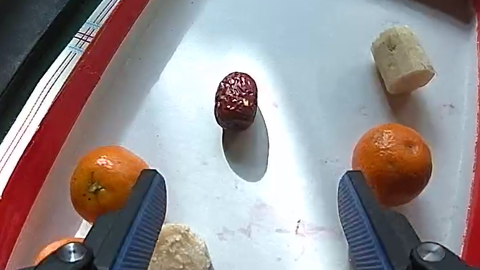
[request] If this photo were printed and then turned round through a half circle, which side would the pale peeled chunk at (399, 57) be on, right or left?
[reply] left
[request] Viewing this photo upside down, on which side of the red date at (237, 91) does the pale peeled chunk appear: left or right?
[reply] left
